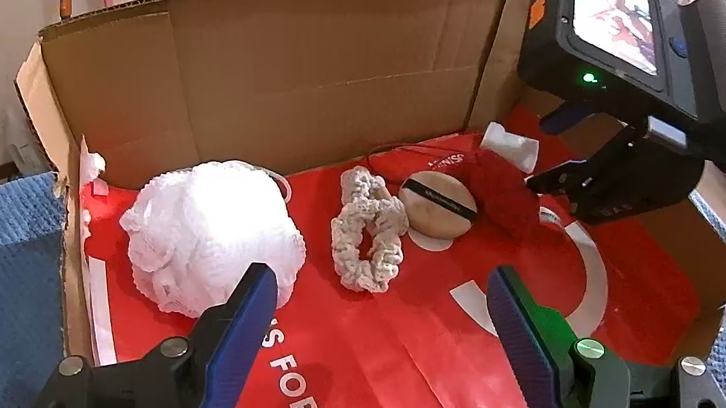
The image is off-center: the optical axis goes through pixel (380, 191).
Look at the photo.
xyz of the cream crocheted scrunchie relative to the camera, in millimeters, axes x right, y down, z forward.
(-6, 37, 221)
